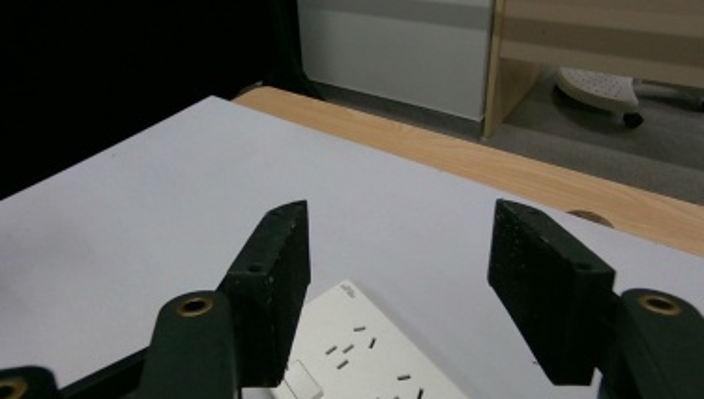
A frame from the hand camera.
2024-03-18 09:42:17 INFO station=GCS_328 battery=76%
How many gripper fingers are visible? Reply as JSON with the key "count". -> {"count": 2}
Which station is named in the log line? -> The station in the log line is GCS_328.
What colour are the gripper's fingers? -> The gripper's fingers are black.
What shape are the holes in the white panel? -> The holes are narrow rectangular slots.
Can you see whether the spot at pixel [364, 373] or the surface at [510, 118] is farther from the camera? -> The surface at [510, 118]
